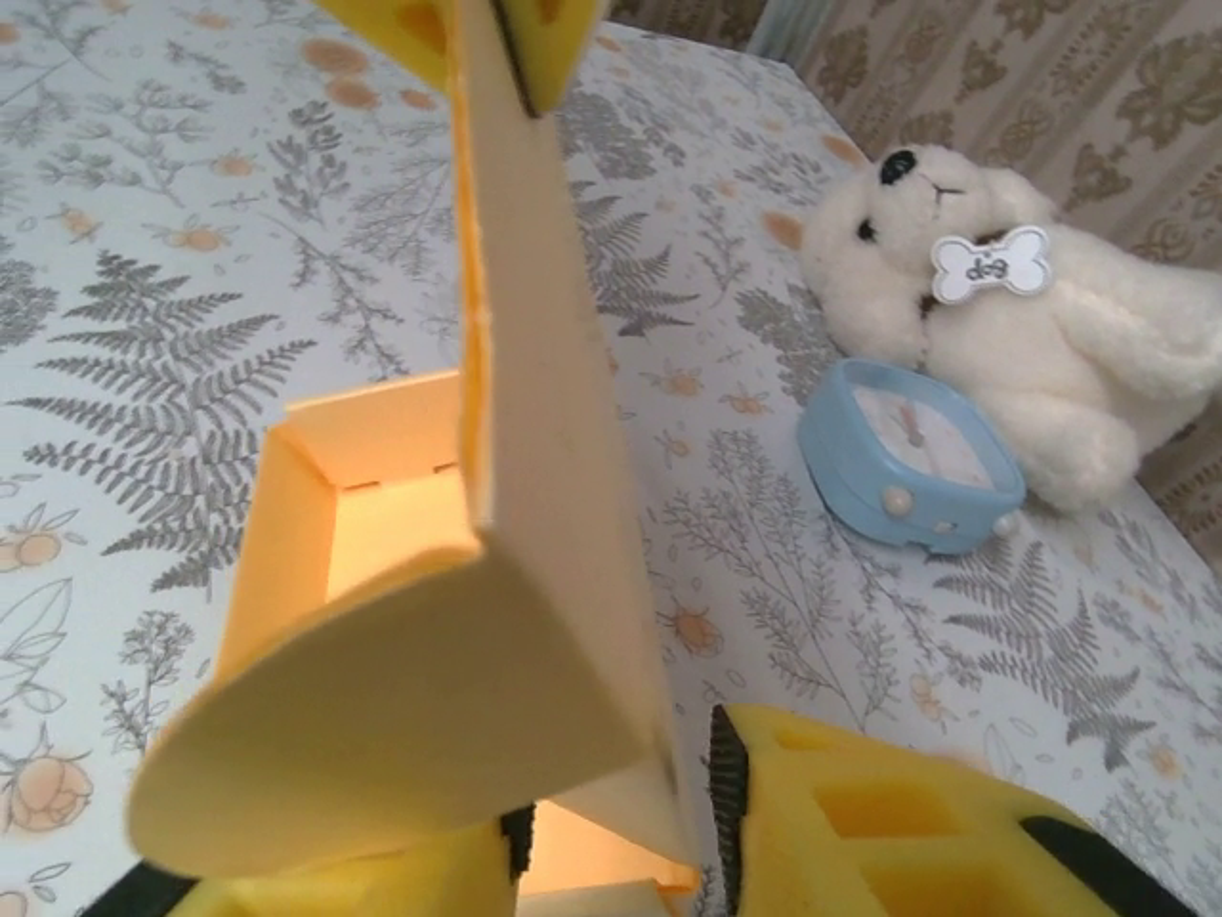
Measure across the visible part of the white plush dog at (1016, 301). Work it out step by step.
Real size: about 21.5 cm
Opposite edges: (852, 178), (1182, 425)
Size in the image = sqrt((1182 - 852)^2 + (425 - 178)^2) = 412 px
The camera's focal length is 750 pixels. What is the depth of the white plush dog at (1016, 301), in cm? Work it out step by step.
Distance from the camera = focal length * real size / size in the image = 750 * 21.5 / 412 = 39.1 cm
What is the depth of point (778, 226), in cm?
50.6
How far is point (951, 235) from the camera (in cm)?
37.7
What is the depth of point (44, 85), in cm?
34.4
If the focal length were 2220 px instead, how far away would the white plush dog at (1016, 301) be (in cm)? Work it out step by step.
Distance from the camera = focal length * real size / size in the image = 2220 * 21.5 / 412 = 115.8 cm
